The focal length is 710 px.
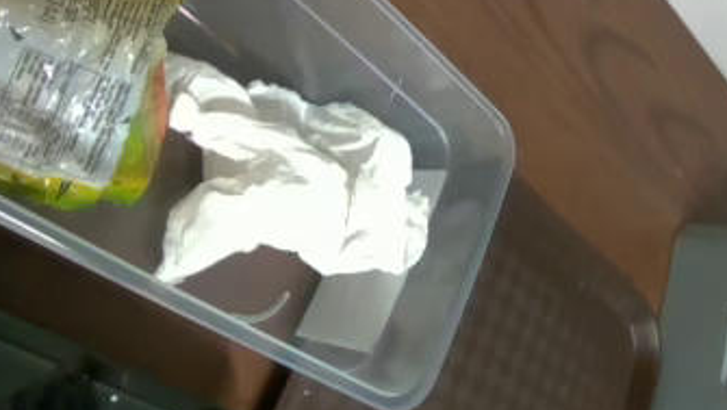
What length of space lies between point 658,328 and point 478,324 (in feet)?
0.605

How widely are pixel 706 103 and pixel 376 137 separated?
17.58 inches

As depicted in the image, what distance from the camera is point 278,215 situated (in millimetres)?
285

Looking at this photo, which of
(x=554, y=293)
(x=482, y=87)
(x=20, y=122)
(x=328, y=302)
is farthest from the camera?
(x=554, y=293)

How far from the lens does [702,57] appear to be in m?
0.618

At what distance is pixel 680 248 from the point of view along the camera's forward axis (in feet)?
1.876

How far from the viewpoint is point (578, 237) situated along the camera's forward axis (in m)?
0.470

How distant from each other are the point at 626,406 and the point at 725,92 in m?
0.326

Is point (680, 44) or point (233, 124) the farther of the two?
point (680, 44)

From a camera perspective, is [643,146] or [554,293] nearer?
[554,293]

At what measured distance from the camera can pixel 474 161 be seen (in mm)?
312

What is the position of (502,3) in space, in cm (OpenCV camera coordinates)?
(9.2, -13.3, 45.1)

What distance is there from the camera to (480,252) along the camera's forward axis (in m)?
0.293

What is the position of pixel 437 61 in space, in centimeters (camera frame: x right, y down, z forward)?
(3.0, -5.8, 28.0)

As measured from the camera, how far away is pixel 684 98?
23.45 inches

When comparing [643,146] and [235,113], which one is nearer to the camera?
[235,113]

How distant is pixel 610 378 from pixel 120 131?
40.2 cm

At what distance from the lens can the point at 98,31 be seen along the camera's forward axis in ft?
0.732

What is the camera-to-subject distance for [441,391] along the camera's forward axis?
1.334 feet

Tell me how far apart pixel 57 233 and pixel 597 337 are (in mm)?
398

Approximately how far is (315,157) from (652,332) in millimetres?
350

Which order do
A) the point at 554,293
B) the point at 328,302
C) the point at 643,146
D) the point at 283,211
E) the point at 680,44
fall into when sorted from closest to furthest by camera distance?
1. the point at 283,211
2. the point at 328,302
3. the point at 554,293
4. the point at 643,146
5. the point at 680,44

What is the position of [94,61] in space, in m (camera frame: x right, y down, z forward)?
(-0.083, -0.045, 0.225)
